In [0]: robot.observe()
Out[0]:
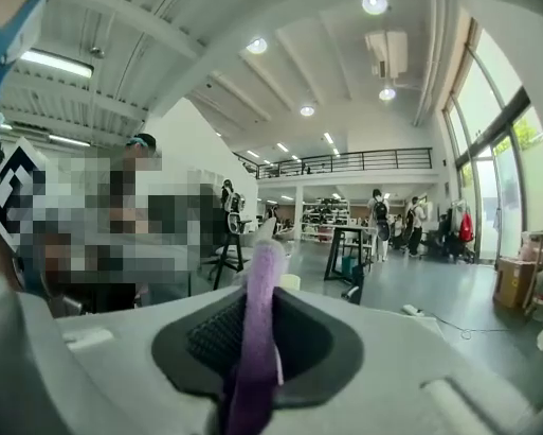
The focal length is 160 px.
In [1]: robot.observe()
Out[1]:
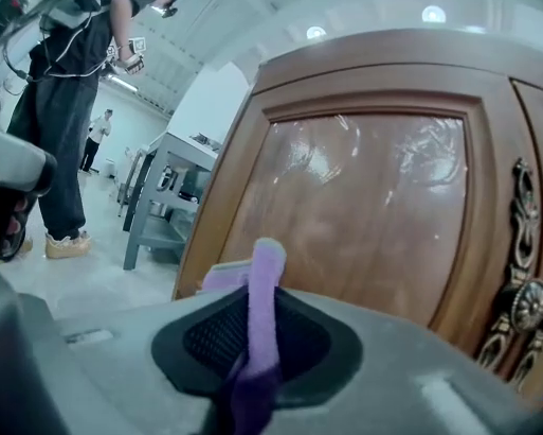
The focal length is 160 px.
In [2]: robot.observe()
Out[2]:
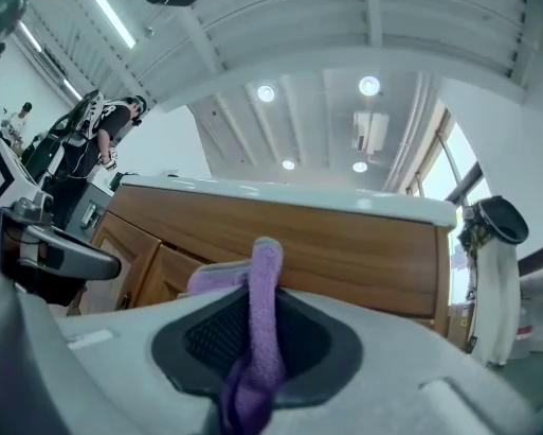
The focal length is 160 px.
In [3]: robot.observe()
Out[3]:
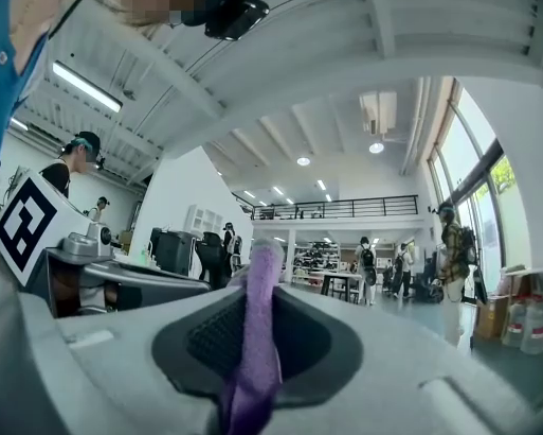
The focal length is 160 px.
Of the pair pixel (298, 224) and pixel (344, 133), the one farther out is pixel (298, 224).
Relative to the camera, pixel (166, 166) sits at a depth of 2.80m.
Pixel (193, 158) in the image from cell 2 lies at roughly 3.99m from the camera.
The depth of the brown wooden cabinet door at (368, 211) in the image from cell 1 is 0.09m.
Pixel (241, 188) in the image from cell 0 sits 5.10m from the camera.
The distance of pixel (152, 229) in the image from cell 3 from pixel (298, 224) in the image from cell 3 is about 5.76m.
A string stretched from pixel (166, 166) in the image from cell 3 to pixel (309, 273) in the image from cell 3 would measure 6.50m.
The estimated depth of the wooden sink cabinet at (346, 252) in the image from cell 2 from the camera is 0.12m.
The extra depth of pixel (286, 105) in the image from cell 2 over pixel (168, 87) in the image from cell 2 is 2.53m.
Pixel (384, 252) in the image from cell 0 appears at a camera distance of 3.46m.
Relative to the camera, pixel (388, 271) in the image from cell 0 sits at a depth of 2.75m.
